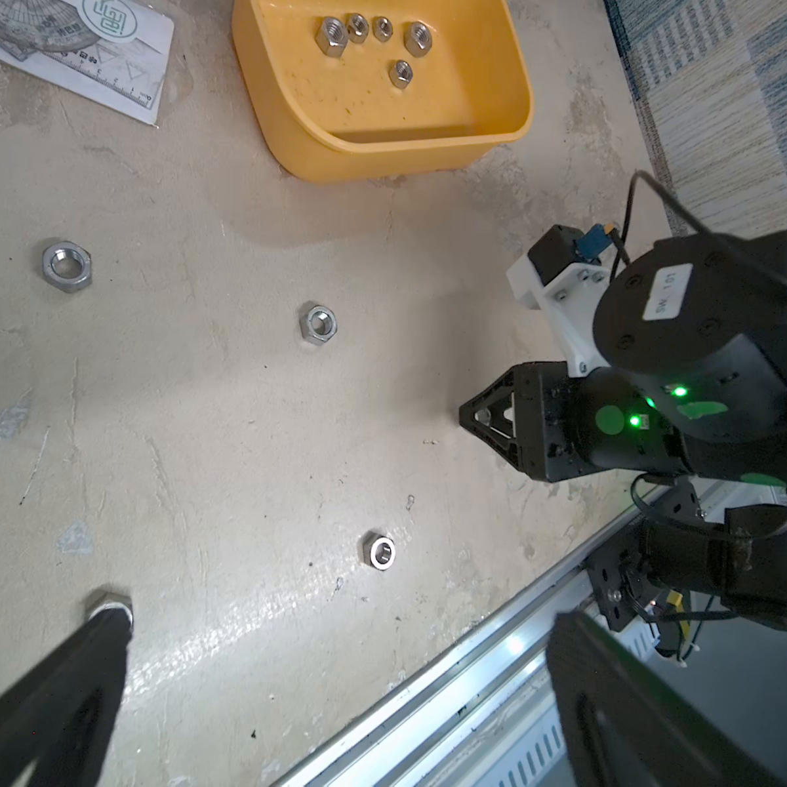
TCP correction for the small nut at (333, 37) ... 1cm to the left, 16cm up.
the small nut at (333, 37) camera range ... 36cm.
